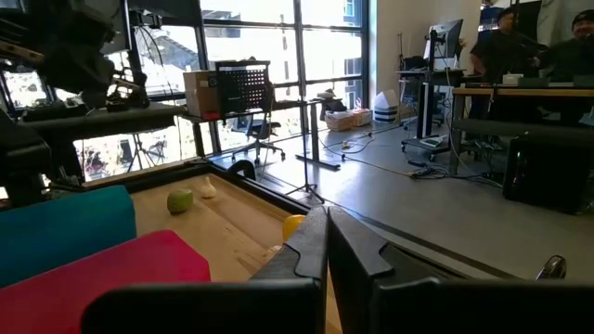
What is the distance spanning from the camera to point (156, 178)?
2.377 ft

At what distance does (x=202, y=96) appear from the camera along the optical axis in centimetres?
235.3

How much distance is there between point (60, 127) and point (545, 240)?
2.487 metres

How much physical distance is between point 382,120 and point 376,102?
1.015 ft

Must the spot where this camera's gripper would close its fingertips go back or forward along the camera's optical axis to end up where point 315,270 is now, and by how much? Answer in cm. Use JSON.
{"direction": "back", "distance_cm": 4.7}

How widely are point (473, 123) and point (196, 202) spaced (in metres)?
2.694

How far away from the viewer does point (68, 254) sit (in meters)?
0.413

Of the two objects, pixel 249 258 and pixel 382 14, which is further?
pixel 382 14

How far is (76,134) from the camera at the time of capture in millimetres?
885

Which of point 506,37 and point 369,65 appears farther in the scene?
point 369,65

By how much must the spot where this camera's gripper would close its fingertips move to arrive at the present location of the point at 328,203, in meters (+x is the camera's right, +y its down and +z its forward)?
(0.199, 0.286, 2.446)

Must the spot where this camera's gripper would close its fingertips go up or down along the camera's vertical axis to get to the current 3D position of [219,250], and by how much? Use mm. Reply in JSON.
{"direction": "down", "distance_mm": 102}

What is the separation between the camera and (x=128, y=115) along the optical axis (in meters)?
0.971

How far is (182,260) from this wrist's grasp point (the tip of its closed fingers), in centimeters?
26.8

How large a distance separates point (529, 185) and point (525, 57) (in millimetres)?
1077

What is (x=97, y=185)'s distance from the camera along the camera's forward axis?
2.278ft

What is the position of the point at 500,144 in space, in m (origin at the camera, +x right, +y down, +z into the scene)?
(1.805, -0.214, 2.735)

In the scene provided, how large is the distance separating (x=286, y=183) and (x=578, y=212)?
2325 mm

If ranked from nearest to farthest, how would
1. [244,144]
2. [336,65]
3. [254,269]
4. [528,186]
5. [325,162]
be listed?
[254,269], [528,186], [325,162], [244,144], [336,65]

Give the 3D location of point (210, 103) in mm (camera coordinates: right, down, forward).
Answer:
(-741, -511, 2394)

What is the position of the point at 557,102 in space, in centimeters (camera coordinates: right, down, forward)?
(200.4, -51.4, 235.3)

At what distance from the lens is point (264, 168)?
352.6 cm

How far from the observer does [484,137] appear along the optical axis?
112.30 inches

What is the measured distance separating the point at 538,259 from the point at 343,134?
315.1cm

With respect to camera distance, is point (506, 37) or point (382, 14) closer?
point (506, 37)

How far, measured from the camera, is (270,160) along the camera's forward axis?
3778 millimetres

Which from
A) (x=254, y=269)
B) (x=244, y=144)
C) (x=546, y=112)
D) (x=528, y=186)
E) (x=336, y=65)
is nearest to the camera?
(x=254, y=269)
